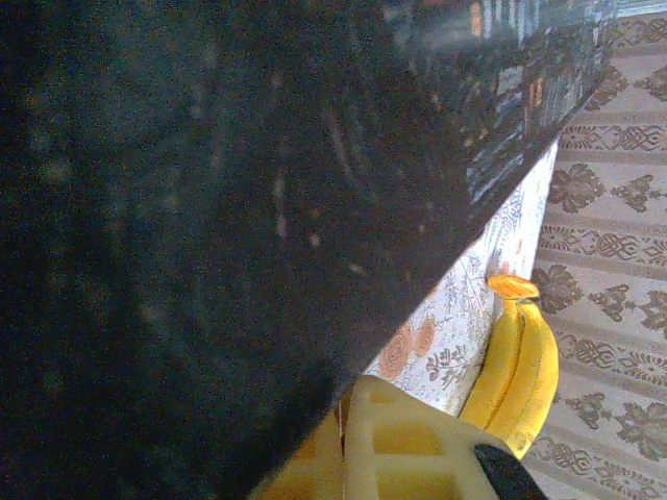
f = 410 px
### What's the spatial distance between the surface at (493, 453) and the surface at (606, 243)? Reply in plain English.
That's roughly 22.4 inches.

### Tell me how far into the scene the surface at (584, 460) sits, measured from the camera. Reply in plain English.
Around 20.1 inches.

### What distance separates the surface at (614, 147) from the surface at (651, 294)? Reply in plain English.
I'd say 7.7 inches.

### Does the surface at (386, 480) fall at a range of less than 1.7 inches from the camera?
Nope.

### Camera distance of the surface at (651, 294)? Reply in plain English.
Somewhere near 19.3 inches.

